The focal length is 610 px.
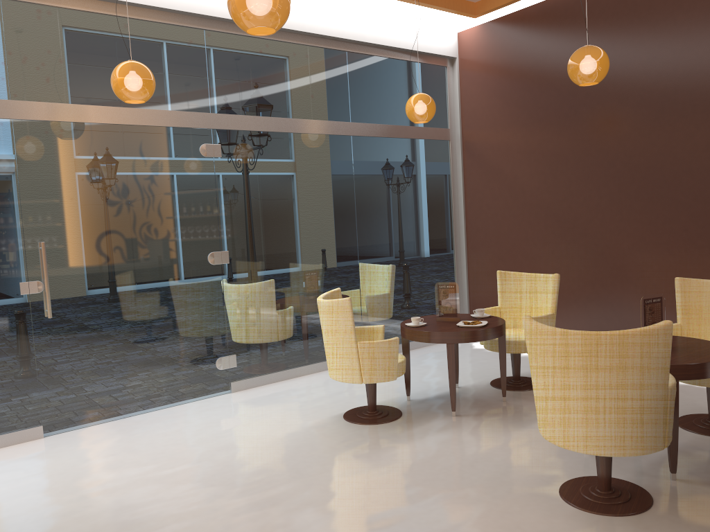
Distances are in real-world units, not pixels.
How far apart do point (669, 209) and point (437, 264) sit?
2.72 meters

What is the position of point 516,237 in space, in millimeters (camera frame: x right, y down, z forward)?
(1877, -326, 7129)

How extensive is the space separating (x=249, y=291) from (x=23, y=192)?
213 centimetres

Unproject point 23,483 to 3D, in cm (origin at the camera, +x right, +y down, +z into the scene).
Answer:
(-215, 141, 400)

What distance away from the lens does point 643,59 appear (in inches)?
226

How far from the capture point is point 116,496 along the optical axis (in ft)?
12.2

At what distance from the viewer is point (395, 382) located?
233 inches

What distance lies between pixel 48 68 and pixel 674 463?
5.19 m

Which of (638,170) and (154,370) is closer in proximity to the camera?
(154,370)

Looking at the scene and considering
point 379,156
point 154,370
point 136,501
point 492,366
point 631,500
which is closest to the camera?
point 631,500

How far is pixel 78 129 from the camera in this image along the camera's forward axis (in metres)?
4.99

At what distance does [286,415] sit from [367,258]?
2.34 metres

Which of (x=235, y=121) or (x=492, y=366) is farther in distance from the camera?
(x=492, y=366)

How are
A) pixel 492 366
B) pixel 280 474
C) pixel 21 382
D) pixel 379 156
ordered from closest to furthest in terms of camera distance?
pixel 280 474
pixel 21 382
pixel 492 366
pixel 379 156

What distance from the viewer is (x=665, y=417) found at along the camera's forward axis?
304 cm

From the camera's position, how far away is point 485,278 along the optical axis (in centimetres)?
755

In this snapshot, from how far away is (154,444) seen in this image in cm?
459

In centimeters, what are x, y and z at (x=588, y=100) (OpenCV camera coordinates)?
(237, -168, 625)

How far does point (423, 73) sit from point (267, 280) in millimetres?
3214

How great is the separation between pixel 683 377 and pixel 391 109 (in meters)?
4.57

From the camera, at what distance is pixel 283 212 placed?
619 cm

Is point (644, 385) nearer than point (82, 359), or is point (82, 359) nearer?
point (644, 385)

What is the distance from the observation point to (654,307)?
384 centimetres
